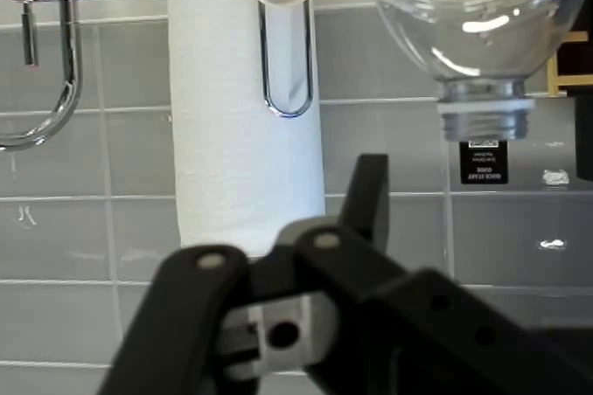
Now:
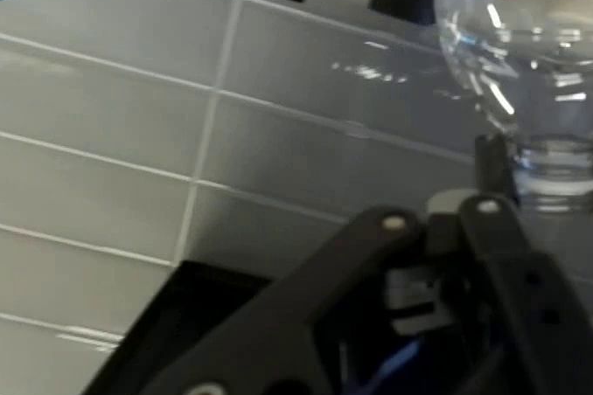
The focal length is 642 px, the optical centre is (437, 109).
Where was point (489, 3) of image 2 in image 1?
moved
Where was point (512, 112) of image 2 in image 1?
moved
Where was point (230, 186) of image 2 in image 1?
hidden
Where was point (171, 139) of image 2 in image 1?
hidden
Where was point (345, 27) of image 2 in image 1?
[549, 194]
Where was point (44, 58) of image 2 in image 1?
hidden
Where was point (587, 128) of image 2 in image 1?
moved
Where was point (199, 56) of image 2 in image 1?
[426, 259]
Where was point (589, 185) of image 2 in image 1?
moved
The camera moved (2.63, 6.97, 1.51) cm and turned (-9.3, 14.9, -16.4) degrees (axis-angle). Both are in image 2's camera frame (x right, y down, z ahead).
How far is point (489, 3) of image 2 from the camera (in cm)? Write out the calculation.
Match in image 1: it moved, so can't triangulate
Depth by eye ≈ 14.1 cm
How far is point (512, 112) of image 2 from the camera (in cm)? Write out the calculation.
Match in image 1: it moved, so can't triangulate
Depth by eye ≈ 15.3 cm
